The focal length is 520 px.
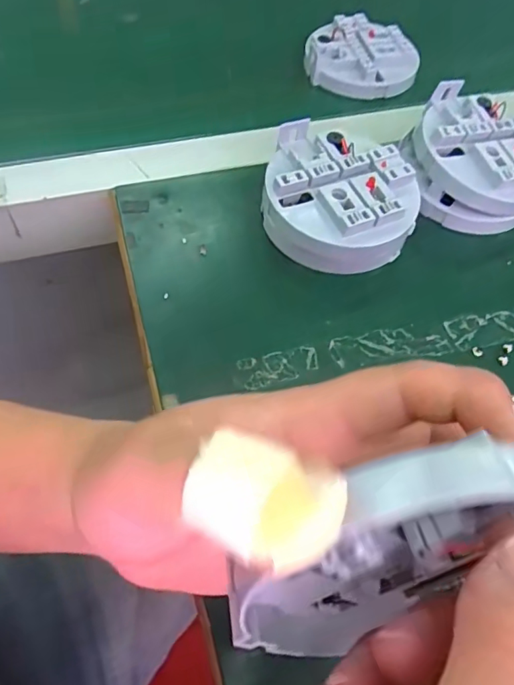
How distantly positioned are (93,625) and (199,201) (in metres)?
0.33

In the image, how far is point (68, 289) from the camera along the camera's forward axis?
1.485ft

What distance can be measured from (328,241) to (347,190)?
0.04m

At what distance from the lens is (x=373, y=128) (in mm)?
457

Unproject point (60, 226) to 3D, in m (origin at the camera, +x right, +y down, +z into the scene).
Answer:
(-0.151, -0.089, 0.395)

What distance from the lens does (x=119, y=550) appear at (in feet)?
0.54

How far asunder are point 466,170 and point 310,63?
8.06 inches

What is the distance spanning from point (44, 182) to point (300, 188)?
0.598 feet

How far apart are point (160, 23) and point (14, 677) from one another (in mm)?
881

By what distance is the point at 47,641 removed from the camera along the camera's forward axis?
1.184 ft

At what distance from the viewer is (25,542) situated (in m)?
0.21

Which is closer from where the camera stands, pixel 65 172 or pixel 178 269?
pixel 65 172

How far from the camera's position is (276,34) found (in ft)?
3.02

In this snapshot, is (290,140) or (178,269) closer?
(290,140)

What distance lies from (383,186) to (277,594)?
265mm

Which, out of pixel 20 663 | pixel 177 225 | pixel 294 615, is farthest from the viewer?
pixel 177 225

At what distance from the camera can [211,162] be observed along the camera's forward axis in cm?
39.1

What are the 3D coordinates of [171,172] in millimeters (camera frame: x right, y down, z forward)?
(-64, -127, 384)

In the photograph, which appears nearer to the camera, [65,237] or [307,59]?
[65,237]

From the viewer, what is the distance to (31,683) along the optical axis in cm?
34.9

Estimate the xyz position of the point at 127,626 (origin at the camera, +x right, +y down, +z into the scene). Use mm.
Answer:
(-95, 207, 382)

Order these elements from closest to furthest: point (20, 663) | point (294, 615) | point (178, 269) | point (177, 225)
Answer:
point (294, 615)
point (20, 663)
point (177, 225)
point (178, 269)

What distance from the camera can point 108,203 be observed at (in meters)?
0.39
